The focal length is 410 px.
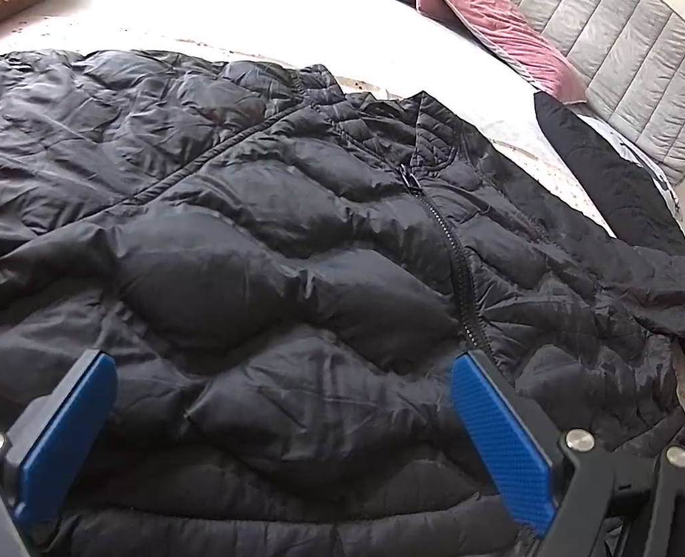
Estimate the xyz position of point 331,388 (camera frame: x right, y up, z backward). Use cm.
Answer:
(-0.3, -4.0, -14.7)

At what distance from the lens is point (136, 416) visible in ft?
0.360

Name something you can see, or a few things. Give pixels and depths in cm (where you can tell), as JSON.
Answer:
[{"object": "black puffer jacket", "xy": [232, 235]}, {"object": "grey headboard", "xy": [601, 19], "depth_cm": 100.6}]

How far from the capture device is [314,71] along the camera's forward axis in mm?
340

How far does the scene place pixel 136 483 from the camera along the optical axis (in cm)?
10.6

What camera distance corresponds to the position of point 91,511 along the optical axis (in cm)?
9.4

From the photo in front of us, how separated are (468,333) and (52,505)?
0.190 meters

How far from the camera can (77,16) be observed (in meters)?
0.324

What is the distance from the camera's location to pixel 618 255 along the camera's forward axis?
358 mm

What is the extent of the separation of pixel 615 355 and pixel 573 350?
5.5 centimetres

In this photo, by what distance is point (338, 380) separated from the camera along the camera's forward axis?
5.92 inches

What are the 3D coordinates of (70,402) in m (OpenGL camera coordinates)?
(-0.061, -0.030, -0.077)

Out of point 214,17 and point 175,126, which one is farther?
point 214,17

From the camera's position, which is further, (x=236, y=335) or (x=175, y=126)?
(x=175, y=126)

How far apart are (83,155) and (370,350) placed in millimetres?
158

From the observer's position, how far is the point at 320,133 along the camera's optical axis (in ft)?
0.910

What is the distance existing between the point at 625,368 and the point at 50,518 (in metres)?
0.323
